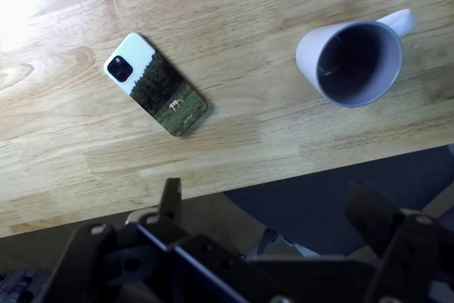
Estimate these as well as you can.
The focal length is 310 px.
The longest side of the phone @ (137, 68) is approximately 5.8 in.
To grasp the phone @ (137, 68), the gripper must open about 2.9 in.
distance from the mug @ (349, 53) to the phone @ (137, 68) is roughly 11.3 in
